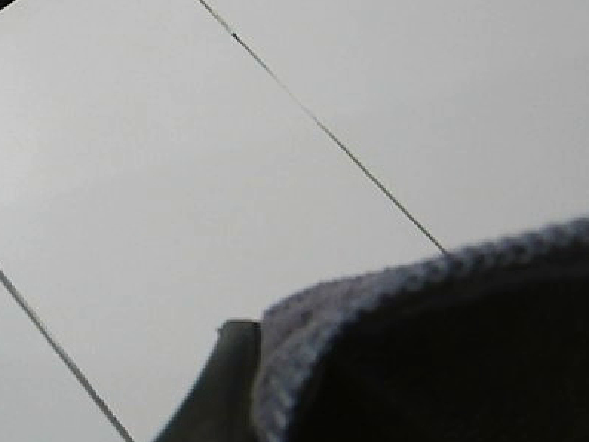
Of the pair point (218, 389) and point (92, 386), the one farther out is point (92, 386).
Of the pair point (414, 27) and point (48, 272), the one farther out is point (414, 27).
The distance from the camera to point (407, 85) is 802 millimetres.
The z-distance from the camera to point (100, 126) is 744 millimetres.
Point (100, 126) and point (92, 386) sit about 258 millimetres from each other.
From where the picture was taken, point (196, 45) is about 779 millimetres away.
